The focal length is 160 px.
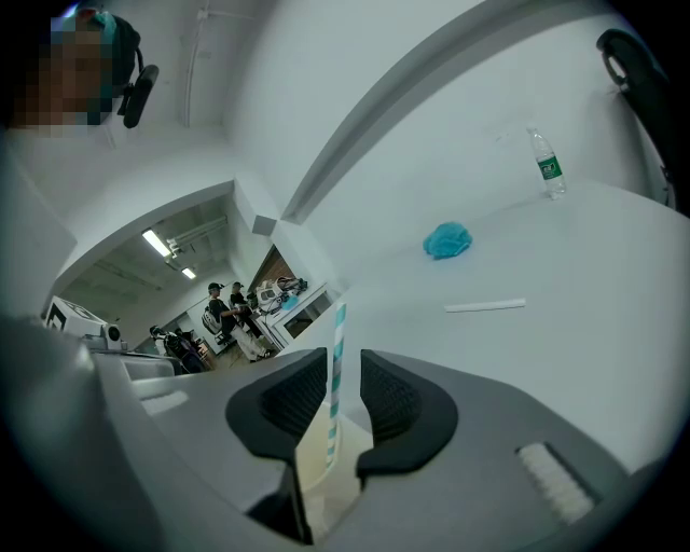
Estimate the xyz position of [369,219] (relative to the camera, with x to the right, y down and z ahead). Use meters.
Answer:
(0.163, -0.357, 1.065)

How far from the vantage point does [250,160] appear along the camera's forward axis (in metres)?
1.330

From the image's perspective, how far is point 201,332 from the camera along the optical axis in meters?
4.147

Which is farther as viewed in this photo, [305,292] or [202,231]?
[202,231]

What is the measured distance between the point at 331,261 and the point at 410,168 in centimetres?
107.0

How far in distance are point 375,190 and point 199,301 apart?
20.406ft

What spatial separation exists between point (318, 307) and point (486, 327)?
185.7cm

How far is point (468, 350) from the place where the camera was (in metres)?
0.165

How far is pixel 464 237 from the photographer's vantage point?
0.406 metres

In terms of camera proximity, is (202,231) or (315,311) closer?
(315,311)

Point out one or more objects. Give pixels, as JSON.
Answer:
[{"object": "teal-and-white striped straw", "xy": [336, 360]}, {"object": "cup", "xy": [323, 459]}]

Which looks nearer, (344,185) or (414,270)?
(414,270)

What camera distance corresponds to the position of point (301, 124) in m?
0.803

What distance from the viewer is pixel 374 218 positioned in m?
1.030

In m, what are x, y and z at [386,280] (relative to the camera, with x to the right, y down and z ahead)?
(0.148, 0.032, 0.572)

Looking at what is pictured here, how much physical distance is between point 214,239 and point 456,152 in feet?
17.642

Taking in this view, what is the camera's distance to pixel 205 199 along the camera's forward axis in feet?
4.238

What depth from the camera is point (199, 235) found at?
2704mm
